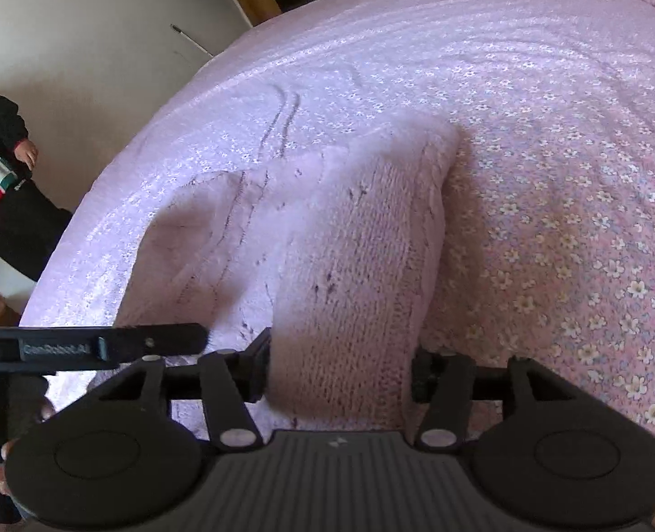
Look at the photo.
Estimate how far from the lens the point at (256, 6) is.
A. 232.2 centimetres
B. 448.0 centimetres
A. 232.2 centimetres
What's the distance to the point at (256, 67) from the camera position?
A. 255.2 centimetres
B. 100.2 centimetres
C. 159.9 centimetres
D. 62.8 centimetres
D. 62.8 centimetres
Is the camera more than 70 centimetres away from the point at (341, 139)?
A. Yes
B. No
B. No
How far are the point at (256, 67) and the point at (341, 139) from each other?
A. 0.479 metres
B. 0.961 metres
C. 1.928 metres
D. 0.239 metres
A. 0.479 metres
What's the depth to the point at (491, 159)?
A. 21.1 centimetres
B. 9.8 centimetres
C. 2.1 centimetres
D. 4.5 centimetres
A. 21.1 centimetres
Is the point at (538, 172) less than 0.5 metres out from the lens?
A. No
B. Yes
B. Yes
